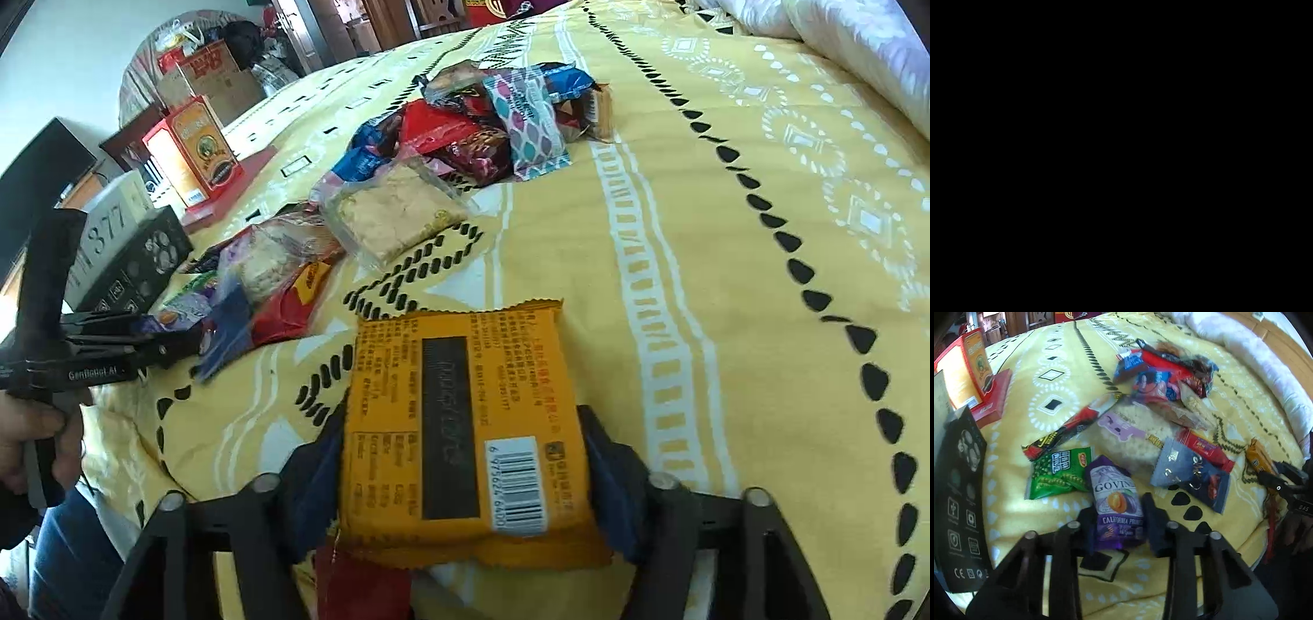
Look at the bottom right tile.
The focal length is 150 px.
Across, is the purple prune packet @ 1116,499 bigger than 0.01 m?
Yes.

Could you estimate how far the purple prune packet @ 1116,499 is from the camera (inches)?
3.6 in.

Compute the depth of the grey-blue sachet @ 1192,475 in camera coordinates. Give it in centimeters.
11.9 cm.

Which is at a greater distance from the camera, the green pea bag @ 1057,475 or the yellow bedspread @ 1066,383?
The yellow bedspread.

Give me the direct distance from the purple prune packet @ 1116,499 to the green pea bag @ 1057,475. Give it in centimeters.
6.2 cm.

